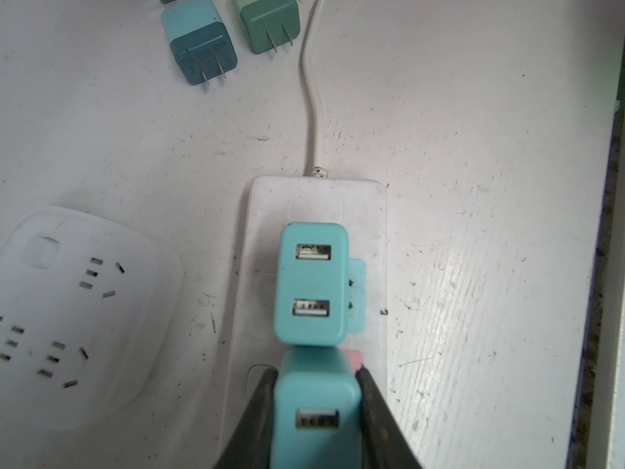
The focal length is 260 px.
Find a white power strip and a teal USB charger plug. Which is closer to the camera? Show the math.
White power strip: pixel (286, 200), depth ≈ 14.9 cm
Teal USB charger plug: pixel (197, 36), depth ≈ 18.3 cm
Depths: 14.9 < 18.3
Closer to the camera: white power strip
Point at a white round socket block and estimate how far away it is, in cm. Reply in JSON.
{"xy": [62, 334], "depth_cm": 13.5}
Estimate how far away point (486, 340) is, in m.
0.155
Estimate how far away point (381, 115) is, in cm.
19.3
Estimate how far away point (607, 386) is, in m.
0.149
